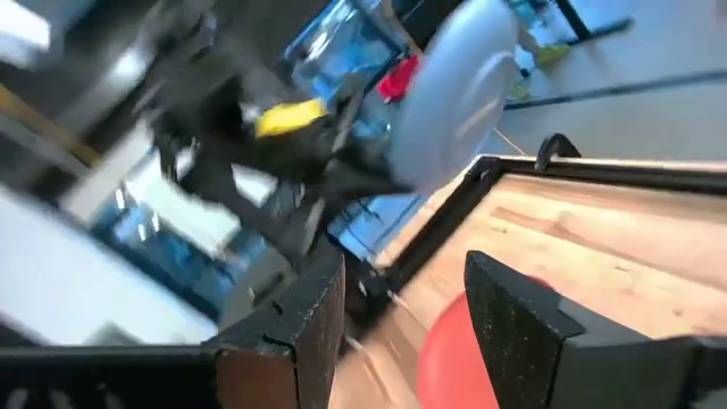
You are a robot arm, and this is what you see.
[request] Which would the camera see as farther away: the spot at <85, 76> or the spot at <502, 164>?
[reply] the spot at <85, 76>
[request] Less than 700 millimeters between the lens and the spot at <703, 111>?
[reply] no
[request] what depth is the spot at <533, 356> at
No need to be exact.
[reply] about 69 millimeters
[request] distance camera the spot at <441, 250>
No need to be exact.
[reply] about 669 millimeters
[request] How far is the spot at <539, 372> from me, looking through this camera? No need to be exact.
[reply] about 67 millimeters
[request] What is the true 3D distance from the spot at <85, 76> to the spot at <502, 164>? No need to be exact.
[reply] about 3022 millimeters
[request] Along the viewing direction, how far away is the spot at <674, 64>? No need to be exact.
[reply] about 2001 millimeters
